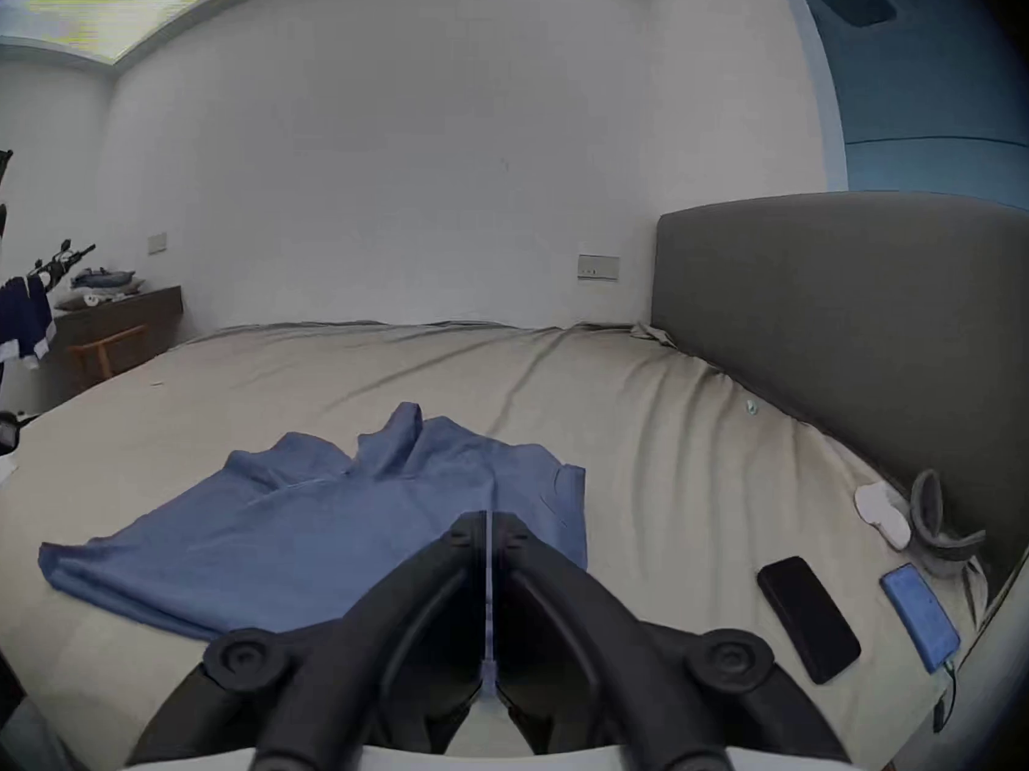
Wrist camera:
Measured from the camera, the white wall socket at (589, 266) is 1336 mm away.
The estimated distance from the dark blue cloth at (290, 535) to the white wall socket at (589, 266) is 1348 mm.
